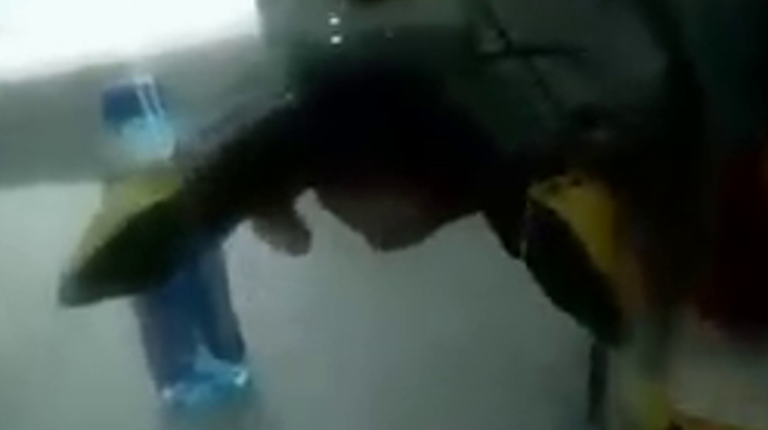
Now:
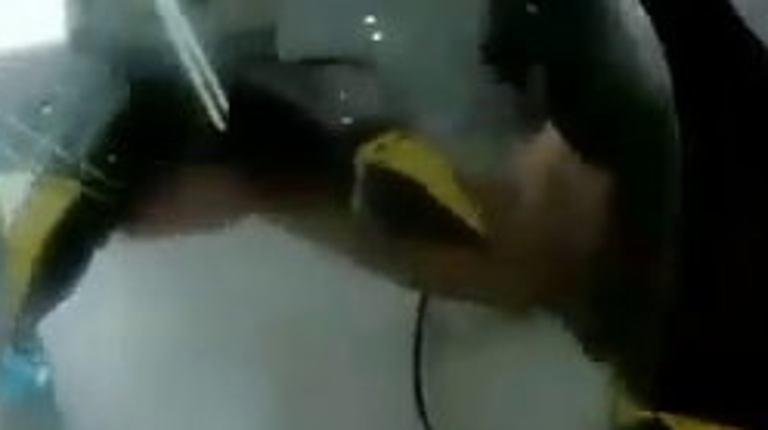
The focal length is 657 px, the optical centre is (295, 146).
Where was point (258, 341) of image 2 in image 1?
[489, 338]
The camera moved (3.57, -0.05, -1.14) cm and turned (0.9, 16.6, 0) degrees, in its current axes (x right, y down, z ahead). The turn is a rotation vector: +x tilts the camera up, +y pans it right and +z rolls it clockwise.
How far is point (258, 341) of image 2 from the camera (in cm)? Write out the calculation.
Same point in image 1: (489, 338)
Lens distortion: too large to triangulate
Depth by eye: about 48.6 cm
